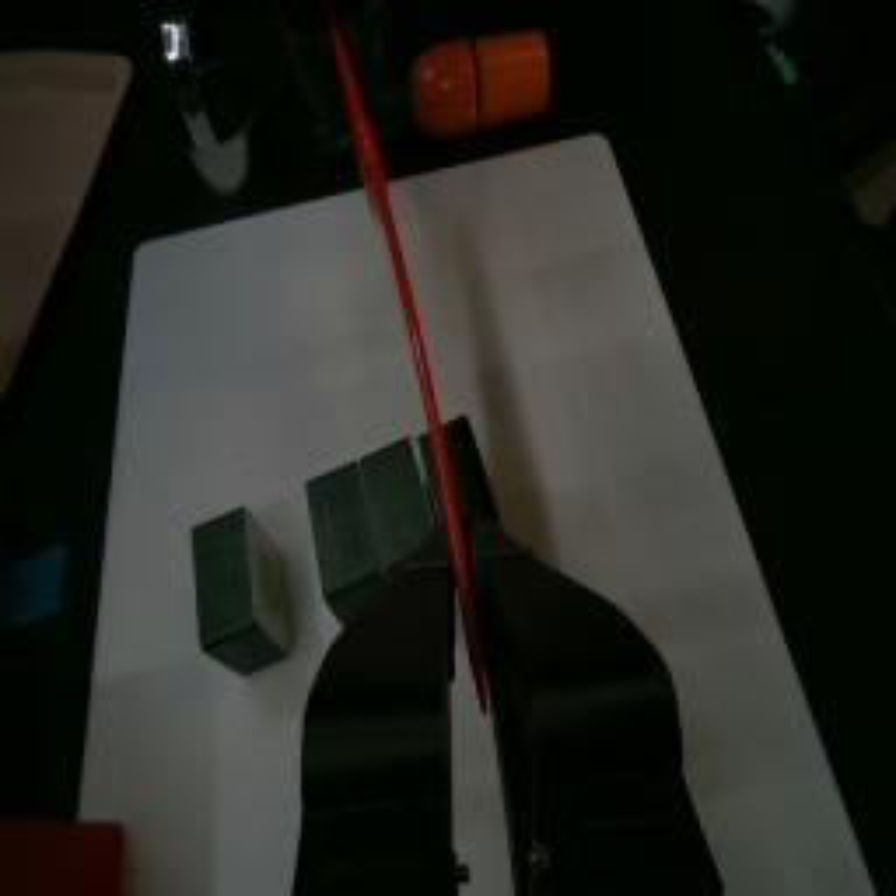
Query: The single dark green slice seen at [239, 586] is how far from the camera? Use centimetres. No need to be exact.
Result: Around 17 cm
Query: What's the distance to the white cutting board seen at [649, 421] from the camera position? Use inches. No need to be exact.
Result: Around 8 in
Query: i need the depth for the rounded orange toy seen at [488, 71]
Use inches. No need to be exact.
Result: Around 10 in
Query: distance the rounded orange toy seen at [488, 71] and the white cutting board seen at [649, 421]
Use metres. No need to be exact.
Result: Around 0.14 m
